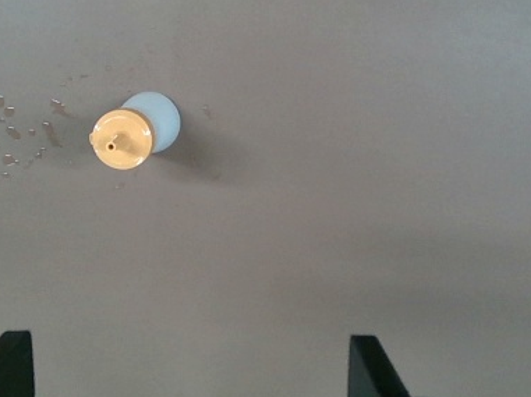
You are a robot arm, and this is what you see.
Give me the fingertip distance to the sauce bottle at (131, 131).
12.7 in away.
